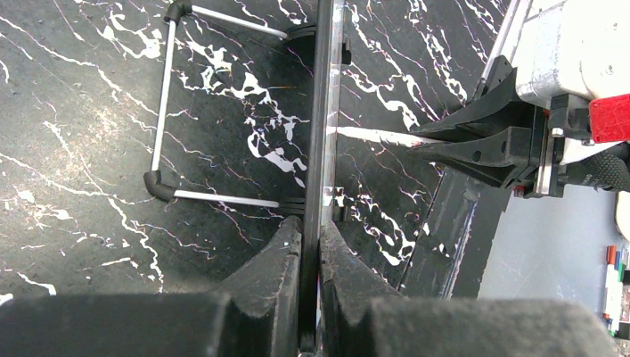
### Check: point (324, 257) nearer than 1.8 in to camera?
No

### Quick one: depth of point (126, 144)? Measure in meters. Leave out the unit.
0.269

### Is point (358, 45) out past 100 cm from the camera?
No

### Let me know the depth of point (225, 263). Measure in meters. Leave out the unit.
0.297

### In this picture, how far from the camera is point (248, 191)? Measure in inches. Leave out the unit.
12.4

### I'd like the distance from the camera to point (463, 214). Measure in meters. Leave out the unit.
0.475

